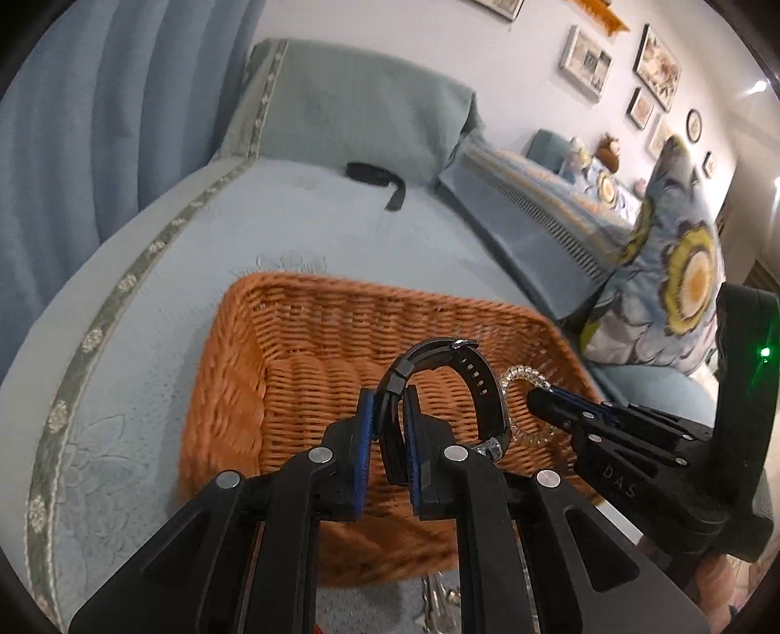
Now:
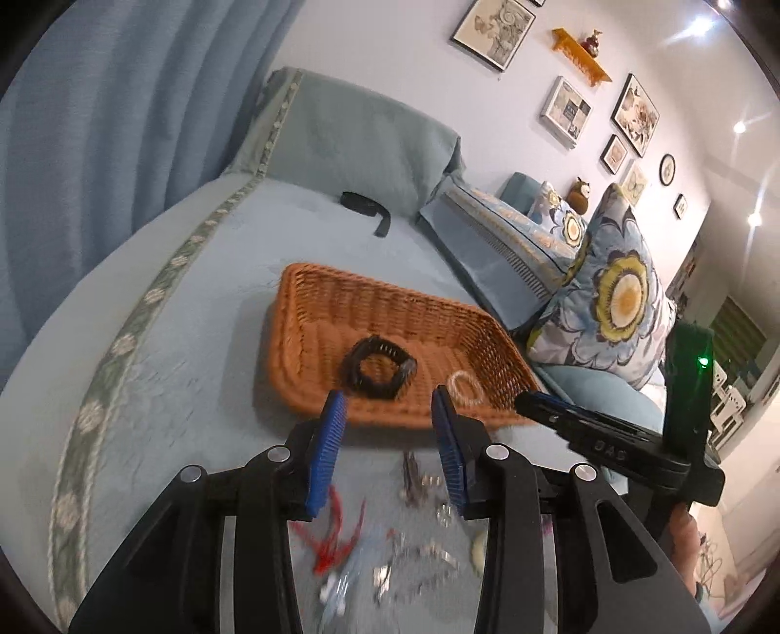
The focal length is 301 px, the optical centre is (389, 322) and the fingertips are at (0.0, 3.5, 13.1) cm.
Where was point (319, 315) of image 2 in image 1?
[297, 346]
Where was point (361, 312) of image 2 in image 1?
[359, 335]
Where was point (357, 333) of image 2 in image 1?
[355, 367]
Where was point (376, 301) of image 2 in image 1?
[380, 317]
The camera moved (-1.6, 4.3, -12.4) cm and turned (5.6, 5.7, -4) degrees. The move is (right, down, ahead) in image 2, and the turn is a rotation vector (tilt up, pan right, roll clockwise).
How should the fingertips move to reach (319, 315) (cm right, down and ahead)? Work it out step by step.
In image 1: (297, 346)
Lens distortion: small
Corrected for the turn = (297, 346) rotated by (-5.6, -5.7, 4) degrees = (259, 369)
Disparity in x = 259 - 319 = -60 px
Pixels from centre = 259 - 389 = -130 px
Depth = (focal length * move right - pixels from centre * move ahead) / disparity = (301 * (-1.6) - (-130) * (-12.4)) / (-60) = (-481.6 - 1612) / (-60) = -2093.6 / (-60) = 34.9 cm
Right of the camera = (x - centre x) * depth / focal length = (319 - 389) * 34.9 / 301 = -8.1 cm
Down from the camera = (y - centre y) * depth / focal length = (315 - 322) * 34.9 / 301 = -0.8 cm
Offset = (right, down, depth) - fingertips = (-8.1, -0.8, 34.9) - (0.0, 3.5, 13.1) = (-8.1, -4.3, 21.8) cm
Is that point where the fingertips would close? no
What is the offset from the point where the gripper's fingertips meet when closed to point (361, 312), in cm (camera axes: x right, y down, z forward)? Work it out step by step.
In image 1: (359, 335)
Lens distortion: small
Corrected for the turn = (359, 335) rotated by (-5.6, -5.7, 4) degrees = (326, 362)
Disparity in y = 362 - 312 = 50 px
Pixels from centre = 362 - 322 = 40 px
Depth = (focal length * move down - pixels from centre * move ahead) / disparity = (301 * 4.3 - 40 * (-12.4)) / 50 = (1294.3 - (-496)) / 50 = 1790.3 / 50 = 35.8 cm
Right of the camera = (x - centre x) * depth / focal length = (361 - 389) * 35.8 / 301 = -3.3 cm
Down from the camera = (y - centre y) * depth / focal length = (312 - 322) * 35.8 / 301 = -1.2 cm
Offset = (right, down, depth) - fingertips = (-3.3, -1.2, 35.8) - (0.0, 3.5, 13.1) = (-3.3, -4.7, 22.7) cm
Is that point where the fingertips would close? no
